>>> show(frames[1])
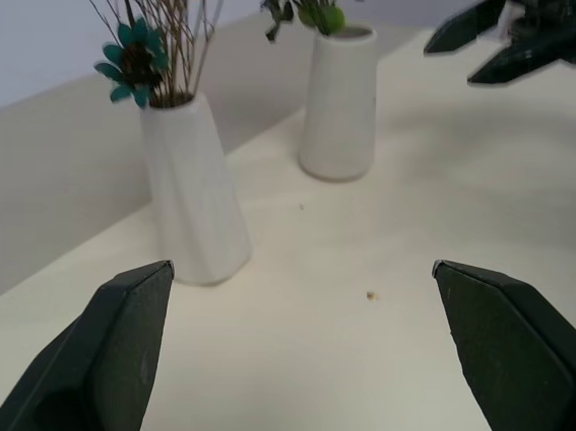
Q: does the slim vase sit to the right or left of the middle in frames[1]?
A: left
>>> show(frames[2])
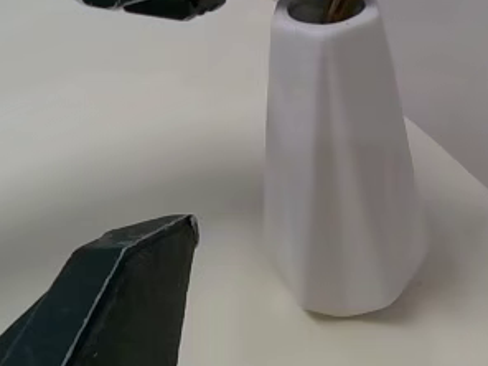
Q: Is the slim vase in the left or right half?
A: right
